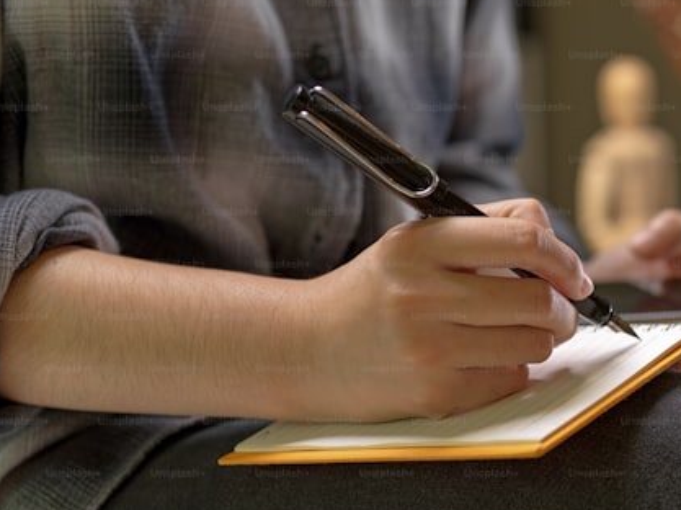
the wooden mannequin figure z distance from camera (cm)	176.8
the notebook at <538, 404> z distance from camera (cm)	84.3
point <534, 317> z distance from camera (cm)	83.5
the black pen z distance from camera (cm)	81.8
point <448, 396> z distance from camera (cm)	84.0
